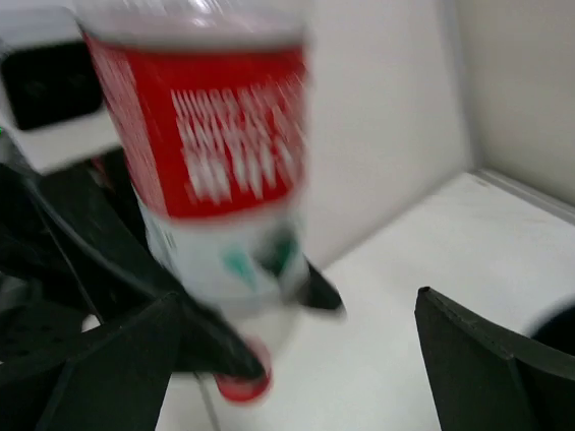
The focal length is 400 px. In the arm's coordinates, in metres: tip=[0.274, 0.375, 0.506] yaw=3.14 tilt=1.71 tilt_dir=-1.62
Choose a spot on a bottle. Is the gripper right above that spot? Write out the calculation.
Bottle: pixel (203, 76)
Spot straight below the gripper: below the image
Error right in the image ≈ 0.003 m
Error up in the image ≈ 0.010 m
Image right, in the arm's axes = (cos(yaw), sin(yaw)) = (cos(3.14), sin(3.14)) = (-1.000, 0.002)
Image up, in the arm's axes = (-sin(yaw), cos(yaw)) = (-0.002, -1.000)
Move = error right × image right + error up × image up = 0.003 × (-1.000, 0.002) + 0.010 × (-0.002, -1.000) = (-0.003, -0.010) m
Target = tip + move = (0.274, 0.375) + (-0.003, -0.010) = (0.271, 0.365) m
Length of the move = √((-0.003)² + (-0.010)²) = 0.010 m
Lined up (within 0.02 m)? 0.010 < 0.02, so yes
